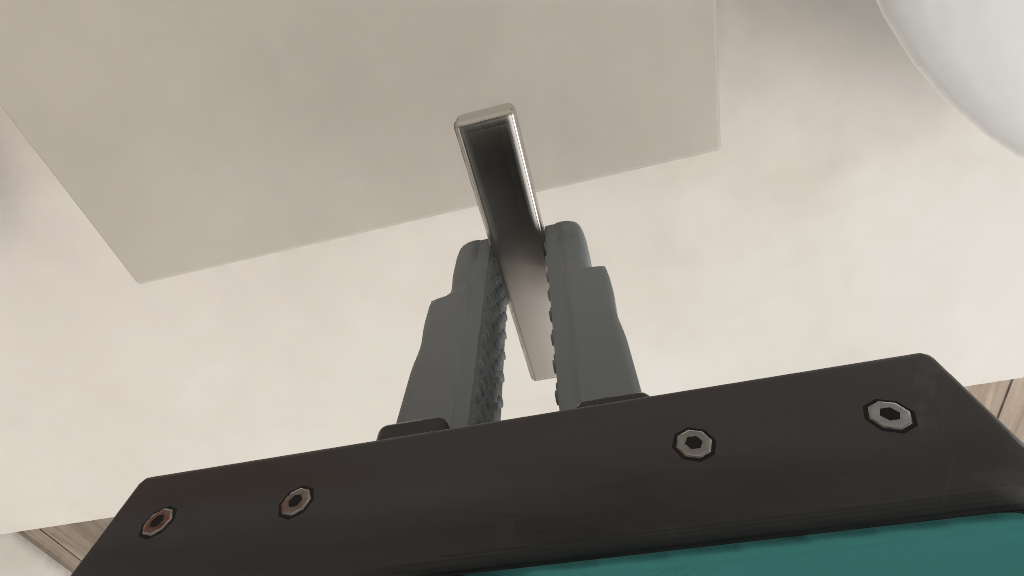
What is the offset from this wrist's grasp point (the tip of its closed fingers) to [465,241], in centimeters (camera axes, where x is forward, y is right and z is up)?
(21.1, -3.8, 2.5)

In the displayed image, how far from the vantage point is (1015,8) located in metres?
0.15

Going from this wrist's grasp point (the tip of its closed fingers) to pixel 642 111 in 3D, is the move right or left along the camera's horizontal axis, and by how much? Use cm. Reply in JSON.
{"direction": "right", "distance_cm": 4.8}

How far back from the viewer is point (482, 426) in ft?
0.22

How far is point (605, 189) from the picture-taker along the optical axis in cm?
34.0

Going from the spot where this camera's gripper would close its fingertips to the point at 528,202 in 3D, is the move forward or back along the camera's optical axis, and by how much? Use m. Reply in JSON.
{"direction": "back", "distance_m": 0.019}

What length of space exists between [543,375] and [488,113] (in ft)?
0.28

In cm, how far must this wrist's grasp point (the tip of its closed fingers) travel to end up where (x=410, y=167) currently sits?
8.6

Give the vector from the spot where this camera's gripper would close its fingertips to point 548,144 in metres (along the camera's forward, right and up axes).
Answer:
(0.052, 0.011, 0.050)

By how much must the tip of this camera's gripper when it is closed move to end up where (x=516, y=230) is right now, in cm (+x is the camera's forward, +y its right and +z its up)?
(-1.4, -0.3, 0.7)

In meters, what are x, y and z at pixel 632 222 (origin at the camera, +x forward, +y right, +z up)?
(0.353, 0.086, 0.047)

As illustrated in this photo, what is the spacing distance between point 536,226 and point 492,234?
0.041ft

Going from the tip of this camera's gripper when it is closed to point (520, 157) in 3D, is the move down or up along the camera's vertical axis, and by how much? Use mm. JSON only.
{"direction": "up", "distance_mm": 25}

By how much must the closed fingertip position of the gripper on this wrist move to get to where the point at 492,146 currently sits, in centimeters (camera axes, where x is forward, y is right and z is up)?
(-2.7, -0.9, 2.7)

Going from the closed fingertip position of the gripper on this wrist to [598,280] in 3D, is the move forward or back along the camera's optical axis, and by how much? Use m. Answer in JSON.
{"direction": "back", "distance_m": 0.039}

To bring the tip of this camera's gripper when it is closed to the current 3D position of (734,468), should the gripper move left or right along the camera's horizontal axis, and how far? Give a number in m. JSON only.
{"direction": "right", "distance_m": 0.020}

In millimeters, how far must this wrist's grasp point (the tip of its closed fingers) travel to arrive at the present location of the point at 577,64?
86

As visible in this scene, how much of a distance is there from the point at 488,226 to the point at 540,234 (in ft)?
0.05

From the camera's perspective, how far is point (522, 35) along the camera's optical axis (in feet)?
0.60

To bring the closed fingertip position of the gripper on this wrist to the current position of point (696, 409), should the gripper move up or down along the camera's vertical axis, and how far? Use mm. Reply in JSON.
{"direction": "down", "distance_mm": 24}
